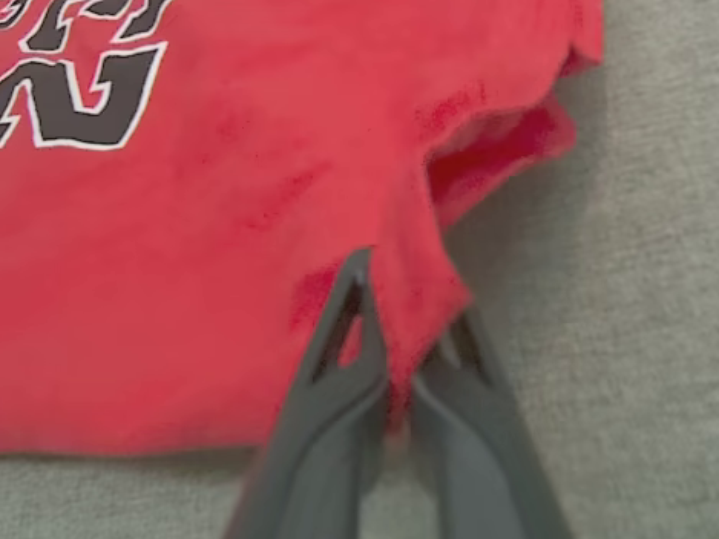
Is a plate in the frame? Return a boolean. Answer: false
